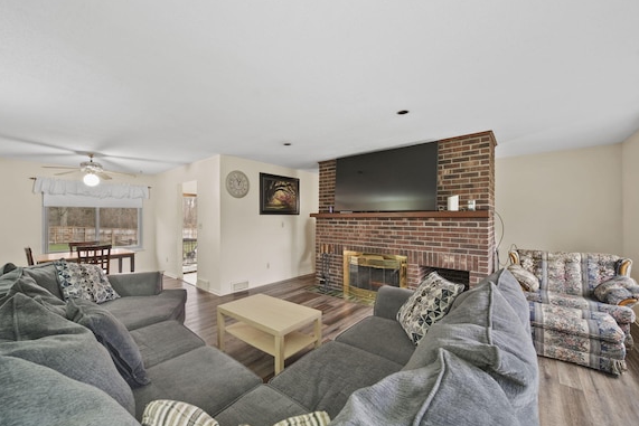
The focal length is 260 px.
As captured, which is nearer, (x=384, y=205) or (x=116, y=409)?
(x=116, y=409)

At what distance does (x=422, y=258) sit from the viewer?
339 centimetres

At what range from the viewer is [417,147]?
342 centimetres

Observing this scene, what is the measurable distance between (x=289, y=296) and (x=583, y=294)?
11.1 feet

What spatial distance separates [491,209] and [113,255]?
5.15 m

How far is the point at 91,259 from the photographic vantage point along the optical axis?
11.0 feet

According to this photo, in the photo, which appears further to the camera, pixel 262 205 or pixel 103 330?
pixel 262 205

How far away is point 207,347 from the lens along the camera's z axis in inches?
61.1

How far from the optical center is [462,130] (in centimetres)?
295

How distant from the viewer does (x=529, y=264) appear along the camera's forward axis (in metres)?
3.05

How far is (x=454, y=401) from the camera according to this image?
535 mm

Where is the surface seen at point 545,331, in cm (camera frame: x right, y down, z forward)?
(188, 100, 221)

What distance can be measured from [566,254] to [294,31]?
358 cm

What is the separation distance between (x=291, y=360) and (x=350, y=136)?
2460mm

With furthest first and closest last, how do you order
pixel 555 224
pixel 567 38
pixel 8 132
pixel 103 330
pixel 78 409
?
pixel 555 224
pixel 8 132
pixel 567 38
pixel 103 330
pixel 78 409

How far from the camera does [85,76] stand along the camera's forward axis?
177cm

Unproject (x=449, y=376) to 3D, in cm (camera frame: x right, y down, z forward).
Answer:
(29, 38, 59)

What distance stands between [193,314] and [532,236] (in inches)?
190

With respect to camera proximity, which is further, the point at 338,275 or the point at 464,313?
the point at 338,275

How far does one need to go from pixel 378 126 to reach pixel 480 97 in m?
0.93

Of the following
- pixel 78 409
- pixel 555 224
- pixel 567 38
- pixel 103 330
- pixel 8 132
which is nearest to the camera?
pixel 78 409

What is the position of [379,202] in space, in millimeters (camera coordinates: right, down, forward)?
(837, -130, 3694)

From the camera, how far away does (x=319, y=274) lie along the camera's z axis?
4.45 meters
